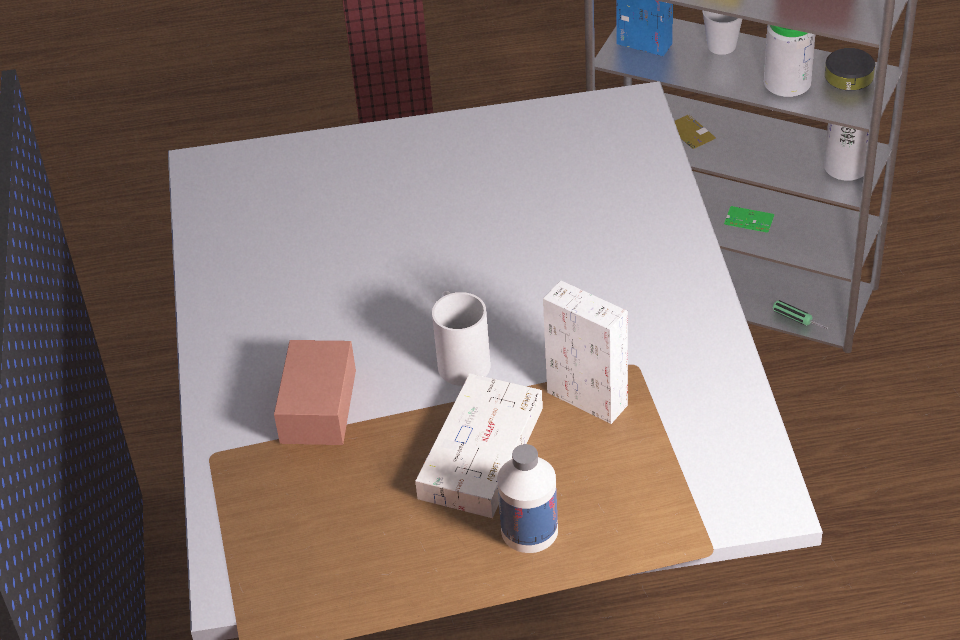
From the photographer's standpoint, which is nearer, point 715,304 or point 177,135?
point 715,304

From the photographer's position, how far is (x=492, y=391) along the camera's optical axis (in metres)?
2.343

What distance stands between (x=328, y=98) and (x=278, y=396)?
1.896m

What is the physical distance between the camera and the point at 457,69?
4174mm

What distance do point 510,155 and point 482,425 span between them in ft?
1.861

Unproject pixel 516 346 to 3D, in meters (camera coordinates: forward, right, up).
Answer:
(2.448, 0.049, -0.035)

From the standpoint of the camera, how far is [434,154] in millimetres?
2737

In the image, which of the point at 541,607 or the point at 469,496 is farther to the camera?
the point at 541,607

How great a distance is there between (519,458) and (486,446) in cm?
16.0

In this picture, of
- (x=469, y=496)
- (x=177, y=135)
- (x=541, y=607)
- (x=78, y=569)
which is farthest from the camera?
(x=177, y=135)

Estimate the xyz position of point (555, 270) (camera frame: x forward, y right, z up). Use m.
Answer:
(2.546, 0.105, 0.069)

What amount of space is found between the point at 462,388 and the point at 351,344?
16.2 cm

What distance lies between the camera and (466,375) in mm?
2390

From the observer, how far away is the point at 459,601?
85.05 inches

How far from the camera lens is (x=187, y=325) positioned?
8.242 feet

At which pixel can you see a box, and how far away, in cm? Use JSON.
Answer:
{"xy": [478, 444], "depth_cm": 228.2}

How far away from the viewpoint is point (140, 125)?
13.444 feet

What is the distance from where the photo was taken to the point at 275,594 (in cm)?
218.3
